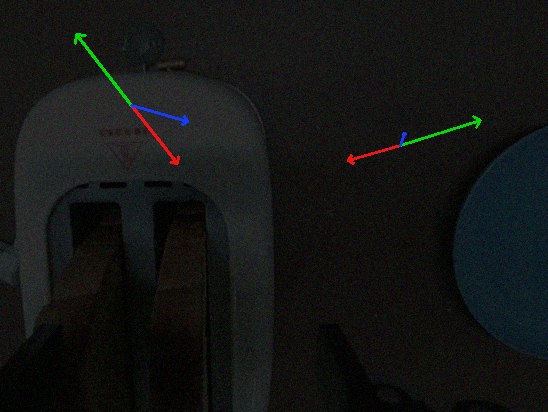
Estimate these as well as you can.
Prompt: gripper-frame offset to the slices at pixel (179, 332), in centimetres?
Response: 0.4 to the left / 0.7 up / 1.4 back

